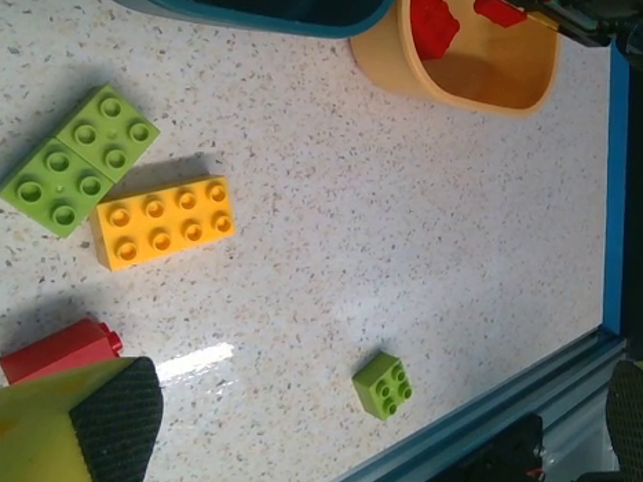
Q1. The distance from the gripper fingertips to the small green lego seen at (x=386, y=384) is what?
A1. Distance is 28.6cm.

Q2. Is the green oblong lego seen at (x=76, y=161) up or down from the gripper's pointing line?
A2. The gripper should go down.

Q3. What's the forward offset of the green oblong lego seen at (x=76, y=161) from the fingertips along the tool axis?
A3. Approx. 14.0cm.

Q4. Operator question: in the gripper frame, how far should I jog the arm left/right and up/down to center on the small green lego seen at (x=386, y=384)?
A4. It's 0.2cm right and 20.9cm down.

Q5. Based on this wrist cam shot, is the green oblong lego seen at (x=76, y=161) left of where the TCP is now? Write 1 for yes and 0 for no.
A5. 1

